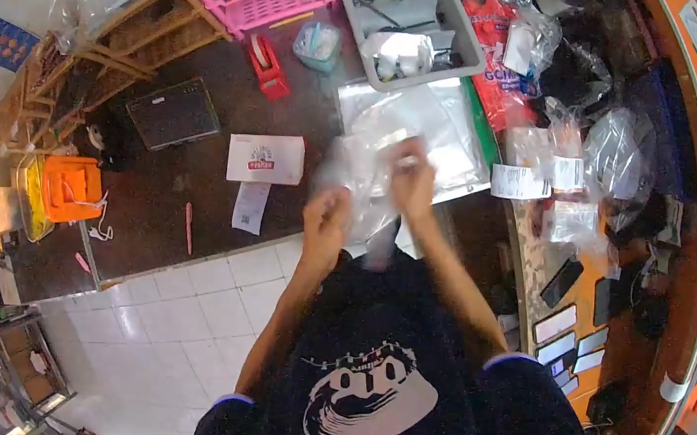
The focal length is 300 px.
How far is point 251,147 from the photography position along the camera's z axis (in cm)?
63.8

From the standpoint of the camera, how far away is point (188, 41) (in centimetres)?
65.9

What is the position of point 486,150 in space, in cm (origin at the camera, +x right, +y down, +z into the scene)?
(34.4, -16.5, 68.1)

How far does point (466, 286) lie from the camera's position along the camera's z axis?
409mm

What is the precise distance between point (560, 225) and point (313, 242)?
644 mm

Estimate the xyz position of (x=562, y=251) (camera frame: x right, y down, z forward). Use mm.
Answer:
(613, 108, 704)

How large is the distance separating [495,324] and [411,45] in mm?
611

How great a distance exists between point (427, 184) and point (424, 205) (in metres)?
0.031

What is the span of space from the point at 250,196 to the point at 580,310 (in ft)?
3.441

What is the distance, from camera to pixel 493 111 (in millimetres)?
657

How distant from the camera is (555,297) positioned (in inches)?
28.75

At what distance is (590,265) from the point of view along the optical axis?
718 millimetres

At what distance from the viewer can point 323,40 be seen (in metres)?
0.610

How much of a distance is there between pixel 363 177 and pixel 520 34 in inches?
24.35

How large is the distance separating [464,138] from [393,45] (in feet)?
0.915

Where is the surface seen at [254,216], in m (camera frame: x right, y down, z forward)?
(-0.225, 0.000, 0.697)

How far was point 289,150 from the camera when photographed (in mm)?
648

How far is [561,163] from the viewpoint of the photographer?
0.585 m
